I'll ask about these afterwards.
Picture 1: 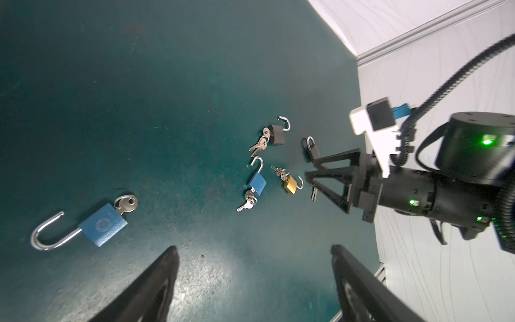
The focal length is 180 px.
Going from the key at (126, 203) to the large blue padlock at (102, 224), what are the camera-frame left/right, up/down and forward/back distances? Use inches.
left 0.3 in / down 0.5 in / back 0.7 in
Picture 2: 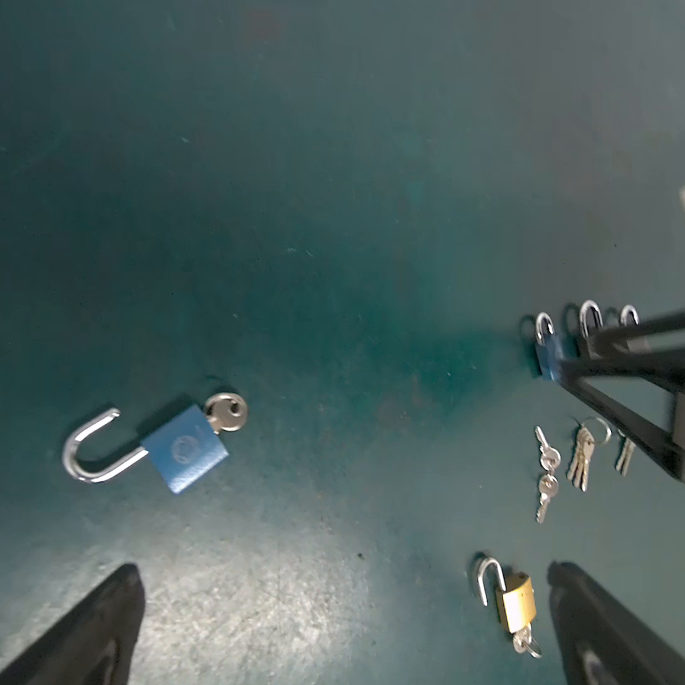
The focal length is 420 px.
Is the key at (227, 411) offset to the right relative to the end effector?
no
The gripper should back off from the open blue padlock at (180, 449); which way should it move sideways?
right
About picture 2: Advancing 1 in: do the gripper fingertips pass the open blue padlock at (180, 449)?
no
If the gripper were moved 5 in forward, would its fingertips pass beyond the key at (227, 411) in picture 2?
yes
